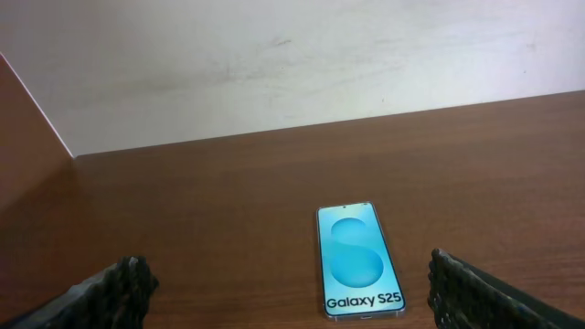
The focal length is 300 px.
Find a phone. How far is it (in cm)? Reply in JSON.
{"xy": [362, 291], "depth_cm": 27.0}
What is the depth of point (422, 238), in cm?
31.8
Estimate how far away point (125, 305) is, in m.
0.082
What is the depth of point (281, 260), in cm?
32.4
